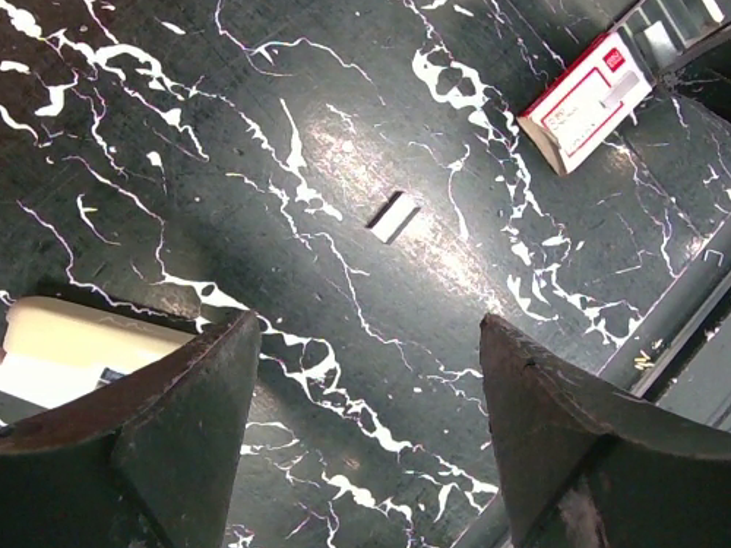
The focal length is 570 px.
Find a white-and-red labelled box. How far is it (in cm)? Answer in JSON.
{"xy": [600, 88], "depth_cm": 29.8}
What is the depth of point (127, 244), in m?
0.263
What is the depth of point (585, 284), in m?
0.323
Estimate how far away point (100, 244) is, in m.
0.261
